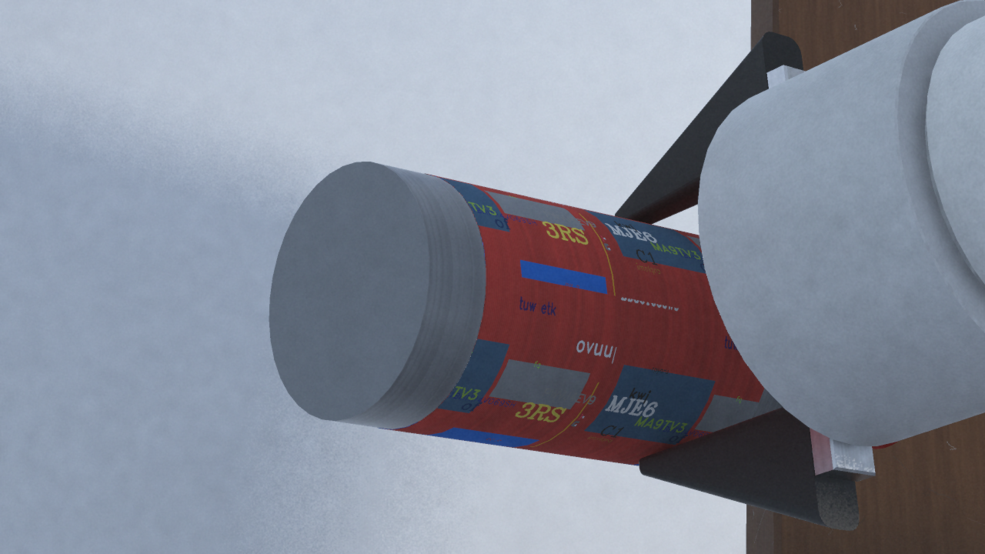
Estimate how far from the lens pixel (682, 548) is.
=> About 1.80 meters.
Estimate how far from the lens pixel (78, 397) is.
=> About 1.73 meters.
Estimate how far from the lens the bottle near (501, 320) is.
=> About 0.55 meters.
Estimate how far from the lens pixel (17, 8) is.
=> About 2.00 meters.
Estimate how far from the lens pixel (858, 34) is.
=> About 1.13 meters.
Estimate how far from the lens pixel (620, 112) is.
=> About 2.14 meters.
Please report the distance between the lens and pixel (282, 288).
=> Approximately 0.57 meters.
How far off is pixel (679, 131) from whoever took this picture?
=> Maybe 2.15 meters.
